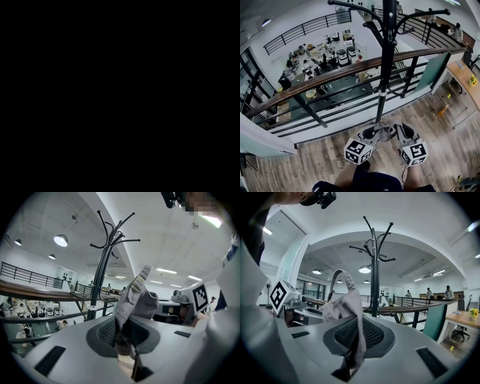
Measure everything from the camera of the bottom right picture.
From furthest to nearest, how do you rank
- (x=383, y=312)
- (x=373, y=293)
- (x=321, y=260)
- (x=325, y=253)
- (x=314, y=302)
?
1. (x=321, y=260)
2. (x=325, y=253)
3. (x=314, y=302)
4. (x=383, y=312)
5. (x=373, y=293)

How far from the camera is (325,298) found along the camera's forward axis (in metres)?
5.87

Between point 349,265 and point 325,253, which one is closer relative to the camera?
point 325,253

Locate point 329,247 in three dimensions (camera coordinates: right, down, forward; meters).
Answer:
(-1.585, -2.080, 2.388)

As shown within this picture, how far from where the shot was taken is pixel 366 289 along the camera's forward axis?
5.80 meters

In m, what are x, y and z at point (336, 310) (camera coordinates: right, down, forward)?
(-0.049, 0.047, 0.105)

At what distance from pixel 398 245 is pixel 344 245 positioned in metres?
2.71

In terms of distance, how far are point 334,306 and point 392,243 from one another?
336.6 centimetres

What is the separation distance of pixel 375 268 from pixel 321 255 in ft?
12.94

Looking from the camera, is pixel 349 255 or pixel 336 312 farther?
pixel 349 255

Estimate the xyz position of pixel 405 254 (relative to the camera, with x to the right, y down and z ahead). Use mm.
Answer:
(2662, -1954, 2535)

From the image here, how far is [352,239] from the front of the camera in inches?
34.80

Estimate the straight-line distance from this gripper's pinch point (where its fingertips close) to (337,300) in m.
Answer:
0.05

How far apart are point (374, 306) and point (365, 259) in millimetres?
3554

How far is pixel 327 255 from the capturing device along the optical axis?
2896 mm

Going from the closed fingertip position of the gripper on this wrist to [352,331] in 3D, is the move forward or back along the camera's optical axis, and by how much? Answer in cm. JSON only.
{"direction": "back", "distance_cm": 2.3}

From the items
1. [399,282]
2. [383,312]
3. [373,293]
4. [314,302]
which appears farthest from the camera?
[399,282]

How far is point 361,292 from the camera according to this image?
19.139 ft

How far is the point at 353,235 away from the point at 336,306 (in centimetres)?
120.0

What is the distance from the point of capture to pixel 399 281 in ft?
17.11

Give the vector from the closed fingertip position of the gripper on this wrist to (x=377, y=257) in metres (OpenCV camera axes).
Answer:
(0.118, -0.249, 0.224)

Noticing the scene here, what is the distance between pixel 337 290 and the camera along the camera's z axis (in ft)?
20.47

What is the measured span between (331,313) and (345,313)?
0.095ft

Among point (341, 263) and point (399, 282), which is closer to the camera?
point (341, 263)

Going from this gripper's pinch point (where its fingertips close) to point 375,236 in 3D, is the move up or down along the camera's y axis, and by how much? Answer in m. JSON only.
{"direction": "up", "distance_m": 0.477}

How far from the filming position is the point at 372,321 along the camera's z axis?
0.08 metres

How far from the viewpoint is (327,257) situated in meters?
3.09
